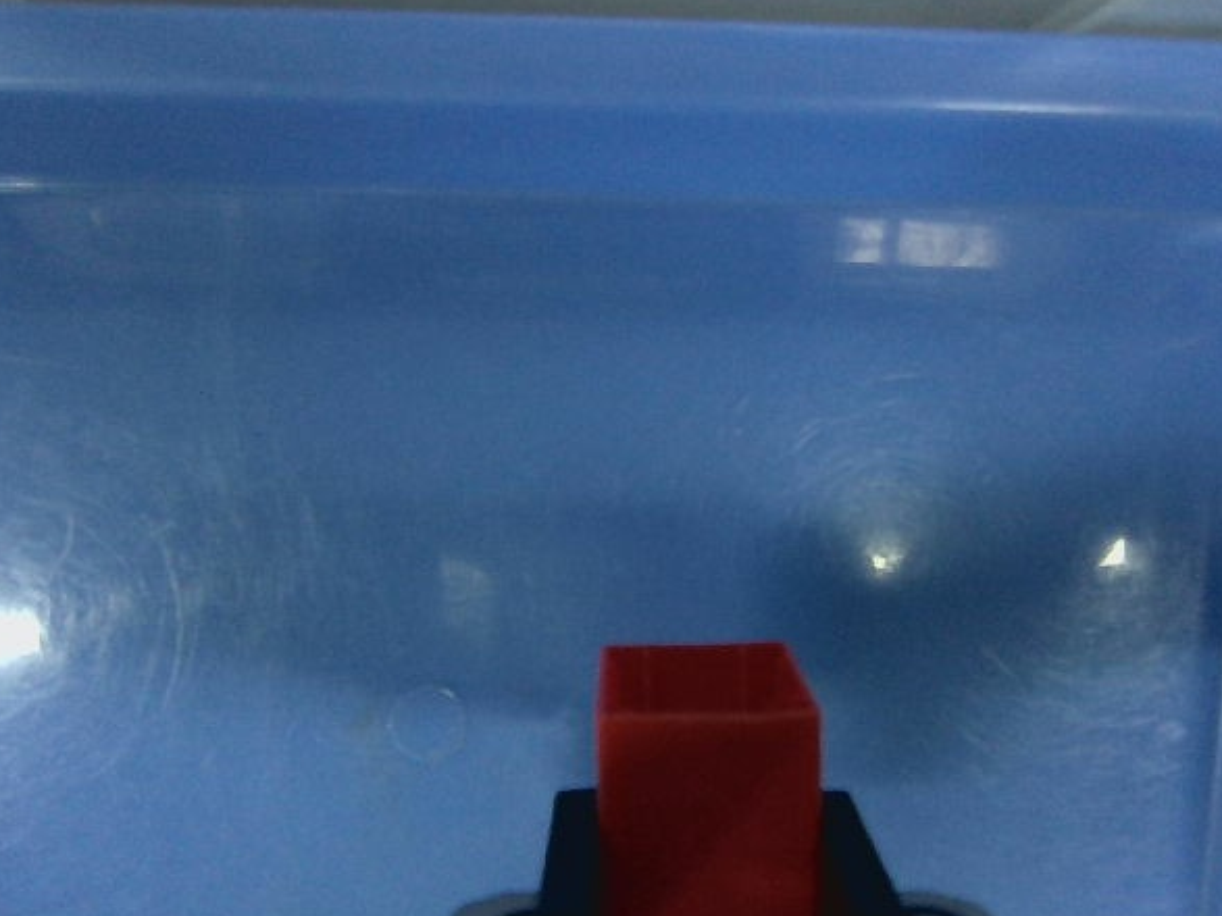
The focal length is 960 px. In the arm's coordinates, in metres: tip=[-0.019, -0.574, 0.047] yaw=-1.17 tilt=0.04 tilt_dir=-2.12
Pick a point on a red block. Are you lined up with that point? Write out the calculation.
Red block: pixel (706, 794)
Spot straight below the gripper: (712, 840)
Offset right in the picture ≈ -0.002 m
Offset up in the picture ≈ 0.015 m
Picture right, in the arm's axes = (cos(yaw), sin(yaw)) = (cos(-1.17), sin(-1.17)) = (0.390, -0.921)
Picture up, in the arm's axes = (-sin(yaw), cos(yaw)) = (0.921, 0.390)
Move = offset right × picture right + offset up × picture up = -0.002 × (0.390, -0.921) + 0.015 × (0.921, 0.390) = (0.013, 0.008) m
Target = tip + move = (-0.019, -0.574) + (0.013, 0.008) = (-0.006, -0.566) m
Length of the move = √(0.013² + 0.008²) = 0.015 m
Lined up (within 0.02 m)? 0.015 < 0.02, so yes
